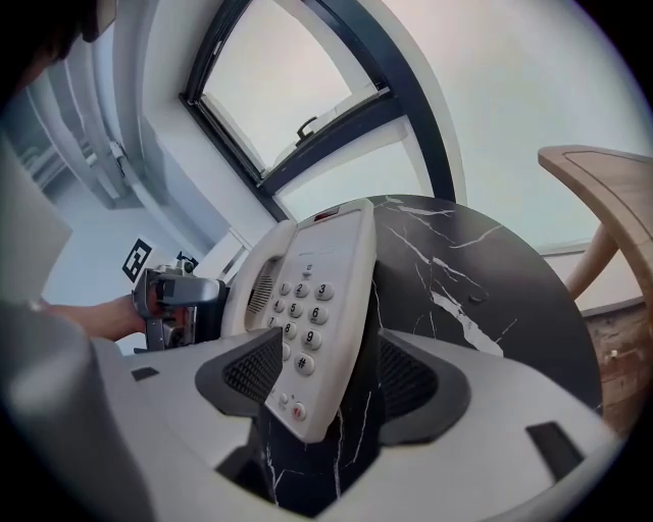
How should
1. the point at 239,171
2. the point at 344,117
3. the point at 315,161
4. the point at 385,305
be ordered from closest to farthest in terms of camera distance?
the point at 385,305
the point at 344,117
the point at 315,161
the point at 239,171

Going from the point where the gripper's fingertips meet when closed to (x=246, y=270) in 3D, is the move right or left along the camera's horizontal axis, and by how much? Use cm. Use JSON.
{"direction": "left", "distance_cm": 8.7}

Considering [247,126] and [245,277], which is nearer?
[245,277]

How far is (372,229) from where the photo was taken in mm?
142

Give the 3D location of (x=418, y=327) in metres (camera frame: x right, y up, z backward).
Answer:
(0.072, -0.055, -0.106)

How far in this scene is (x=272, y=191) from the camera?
87.6cm

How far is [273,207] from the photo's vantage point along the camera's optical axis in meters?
0.956

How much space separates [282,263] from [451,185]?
1.968ft

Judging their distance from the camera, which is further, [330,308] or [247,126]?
[247,126]

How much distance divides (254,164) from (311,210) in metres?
0.463

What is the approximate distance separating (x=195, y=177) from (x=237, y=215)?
1.049ft

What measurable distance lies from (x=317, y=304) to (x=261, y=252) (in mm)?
104

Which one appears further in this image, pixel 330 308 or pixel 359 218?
pixel 359 218

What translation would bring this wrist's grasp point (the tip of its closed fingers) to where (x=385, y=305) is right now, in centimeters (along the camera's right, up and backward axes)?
(6.1, 0.9, -3.0)

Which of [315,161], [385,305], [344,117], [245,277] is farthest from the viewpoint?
[315,161]

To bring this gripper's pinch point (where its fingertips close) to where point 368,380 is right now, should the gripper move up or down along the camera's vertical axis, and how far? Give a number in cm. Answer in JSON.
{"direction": "down", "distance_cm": 4.3}

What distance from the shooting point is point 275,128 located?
619 millimetres

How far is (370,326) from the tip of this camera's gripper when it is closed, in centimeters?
5.3

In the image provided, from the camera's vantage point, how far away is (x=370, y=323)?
132 mm

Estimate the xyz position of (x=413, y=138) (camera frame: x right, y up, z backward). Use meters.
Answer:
(0.301, 0.420, -0.417)

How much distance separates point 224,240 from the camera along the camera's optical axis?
2.219 feet

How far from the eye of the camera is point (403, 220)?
0.682 ft

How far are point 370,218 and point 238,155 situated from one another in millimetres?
1011

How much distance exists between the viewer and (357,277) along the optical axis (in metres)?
0.115

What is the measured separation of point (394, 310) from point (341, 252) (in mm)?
71

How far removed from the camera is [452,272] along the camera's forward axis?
11.8 cm

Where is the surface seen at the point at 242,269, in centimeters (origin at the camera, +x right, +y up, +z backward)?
(-10.2, -1.4, -17.0)
